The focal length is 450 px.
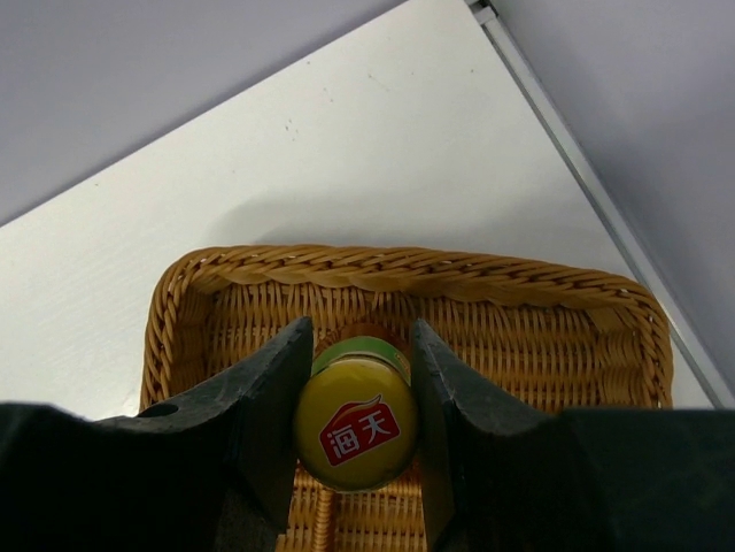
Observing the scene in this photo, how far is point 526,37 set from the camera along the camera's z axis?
35.3cm

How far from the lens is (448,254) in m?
0.25

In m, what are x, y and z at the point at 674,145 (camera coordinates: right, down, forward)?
(0.186, -0.080, 0.279)

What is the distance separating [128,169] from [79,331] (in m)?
0.12

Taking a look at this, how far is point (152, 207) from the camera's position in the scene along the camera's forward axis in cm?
31.2

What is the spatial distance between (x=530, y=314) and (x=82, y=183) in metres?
0.32

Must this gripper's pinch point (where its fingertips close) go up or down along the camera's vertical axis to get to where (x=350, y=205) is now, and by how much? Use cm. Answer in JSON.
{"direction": "up", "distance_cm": 6.6}

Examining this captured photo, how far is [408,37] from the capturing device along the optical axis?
324 mm

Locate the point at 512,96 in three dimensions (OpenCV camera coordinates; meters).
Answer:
(0.097, -0.127, 0.321)

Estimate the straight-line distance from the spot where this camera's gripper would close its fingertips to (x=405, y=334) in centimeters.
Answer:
15.6

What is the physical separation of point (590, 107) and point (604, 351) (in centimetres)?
17.7

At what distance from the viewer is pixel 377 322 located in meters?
0.30

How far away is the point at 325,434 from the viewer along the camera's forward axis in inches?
4.37

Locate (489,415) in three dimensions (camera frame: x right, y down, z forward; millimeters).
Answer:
(18, 23, 73)

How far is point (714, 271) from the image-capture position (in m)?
0.30

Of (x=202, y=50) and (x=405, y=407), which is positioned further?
(x=202, y=50)

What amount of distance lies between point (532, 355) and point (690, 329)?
0.13 m

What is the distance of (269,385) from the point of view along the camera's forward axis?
0.09 metres

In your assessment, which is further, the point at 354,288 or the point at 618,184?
the point at 618,184

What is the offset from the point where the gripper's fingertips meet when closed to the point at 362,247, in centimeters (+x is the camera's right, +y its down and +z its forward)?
(-0.3, -3.3, 10.4)

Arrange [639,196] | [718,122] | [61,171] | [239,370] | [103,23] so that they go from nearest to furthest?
[239,370], [103,23], [718,122], [61,171], [639,196]

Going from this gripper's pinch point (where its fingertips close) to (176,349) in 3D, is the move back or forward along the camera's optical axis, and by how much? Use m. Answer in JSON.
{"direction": "forward", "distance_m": 0.104}

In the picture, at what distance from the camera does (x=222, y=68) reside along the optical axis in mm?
291

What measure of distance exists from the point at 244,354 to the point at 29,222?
7.02 inches

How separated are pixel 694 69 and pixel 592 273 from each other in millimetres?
120

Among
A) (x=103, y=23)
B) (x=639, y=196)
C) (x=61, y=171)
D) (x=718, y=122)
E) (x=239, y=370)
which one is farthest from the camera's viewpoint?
(x=639, y=196)
